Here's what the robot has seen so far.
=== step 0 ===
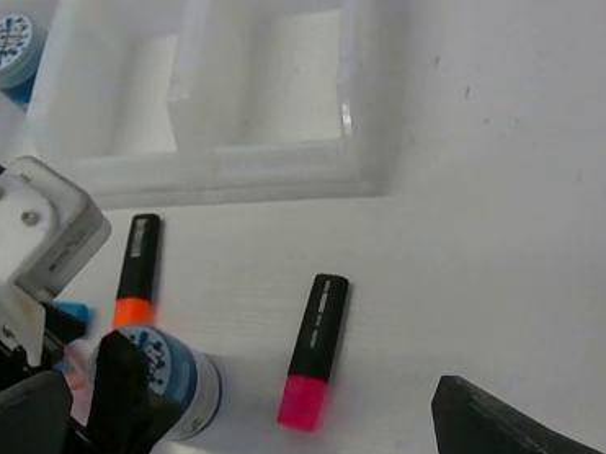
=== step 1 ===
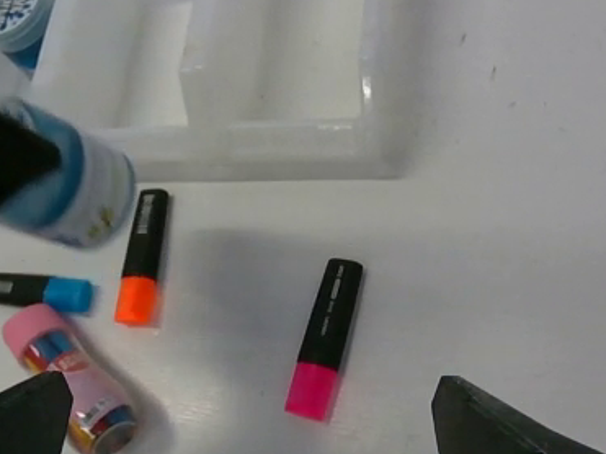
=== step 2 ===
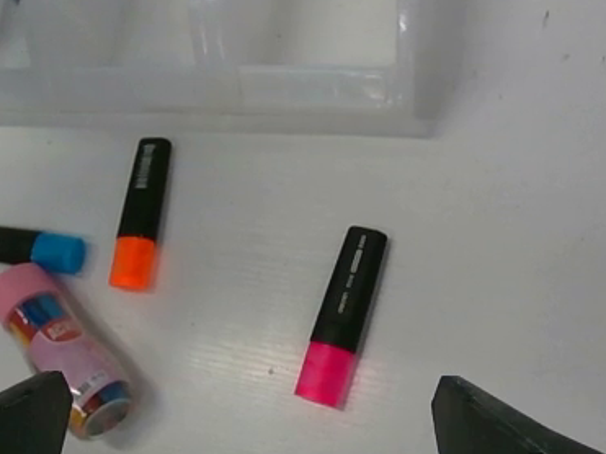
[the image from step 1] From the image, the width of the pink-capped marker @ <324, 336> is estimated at 3 centimeters.
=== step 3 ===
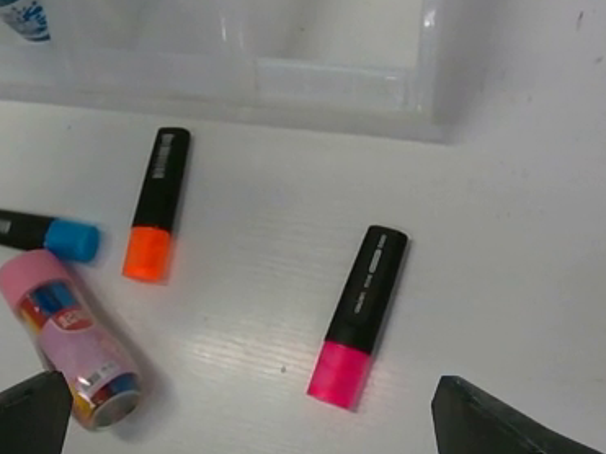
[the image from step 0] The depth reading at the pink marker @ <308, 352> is 42 centimeters.
